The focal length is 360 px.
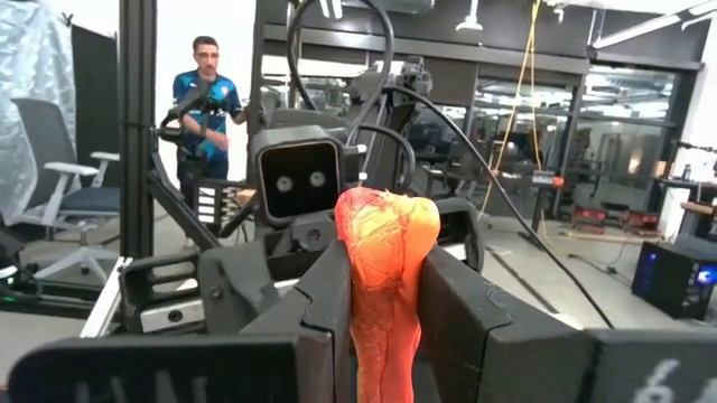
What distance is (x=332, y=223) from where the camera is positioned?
19.9 centimetres

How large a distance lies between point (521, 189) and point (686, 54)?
234.6 cm

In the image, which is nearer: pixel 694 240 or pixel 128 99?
pixel 128 99

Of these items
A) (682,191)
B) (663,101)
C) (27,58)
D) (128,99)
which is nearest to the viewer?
(128,99)

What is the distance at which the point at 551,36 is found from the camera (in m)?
3.803

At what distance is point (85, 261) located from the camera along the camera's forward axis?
2408 millimetres

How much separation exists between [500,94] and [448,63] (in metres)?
0.683

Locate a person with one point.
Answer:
(225, 94)

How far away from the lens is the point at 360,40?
369.2 centimetres

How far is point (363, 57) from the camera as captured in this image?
146.75 inches

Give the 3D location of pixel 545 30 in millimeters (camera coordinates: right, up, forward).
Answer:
(1990, 1766, 3788)

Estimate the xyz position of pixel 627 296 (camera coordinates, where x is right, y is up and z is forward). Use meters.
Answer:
(2.157, -0.775, 2.849)

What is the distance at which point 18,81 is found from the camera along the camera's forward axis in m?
2.599

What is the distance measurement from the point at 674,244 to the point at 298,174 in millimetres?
3704

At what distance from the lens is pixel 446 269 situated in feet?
0.273

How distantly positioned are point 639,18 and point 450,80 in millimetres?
1946

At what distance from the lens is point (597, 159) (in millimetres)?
4188

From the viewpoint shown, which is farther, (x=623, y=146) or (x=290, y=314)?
(x=623, y=146)
